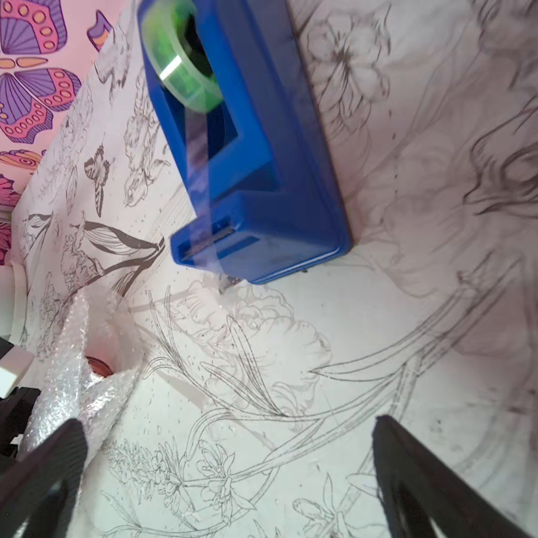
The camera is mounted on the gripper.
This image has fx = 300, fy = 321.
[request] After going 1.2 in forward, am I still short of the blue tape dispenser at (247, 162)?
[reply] yes
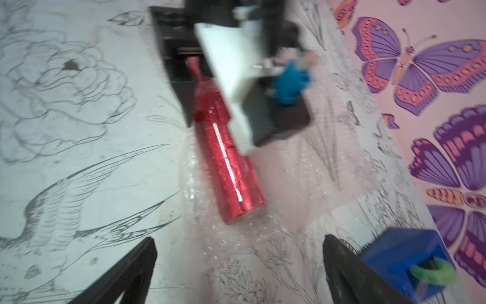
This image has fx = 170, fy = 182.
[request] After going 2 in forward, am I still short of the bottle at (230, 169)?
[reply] yes
